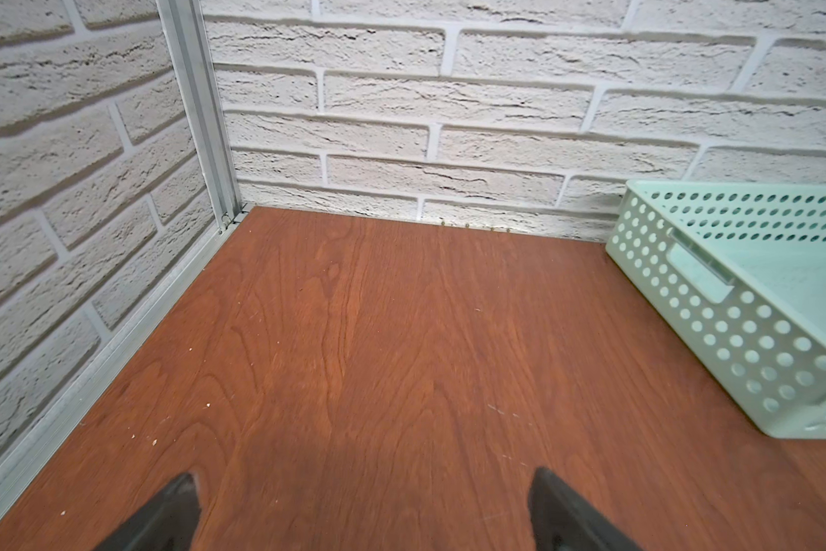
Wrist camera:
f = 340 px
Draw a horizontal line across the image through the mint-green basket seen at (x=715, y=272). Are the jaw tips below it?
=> yes
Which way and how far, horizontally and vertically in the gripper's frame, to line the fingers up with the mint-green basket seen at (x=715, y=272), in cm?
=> right: 28.6, down: 2.7
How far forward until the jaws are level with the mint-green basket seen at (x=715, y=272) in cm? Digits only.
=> 19.1
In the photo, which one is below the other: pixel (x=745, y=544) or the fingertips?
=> pixel (x=745, y=544)
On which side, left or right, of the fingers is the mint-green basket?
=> right
